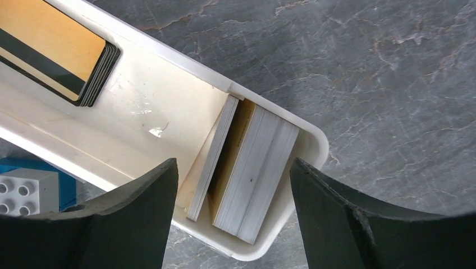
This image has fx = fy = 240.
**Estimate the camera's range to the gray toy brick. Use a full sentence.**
The gray toy brick has a depth from the camera of 7.1 in.

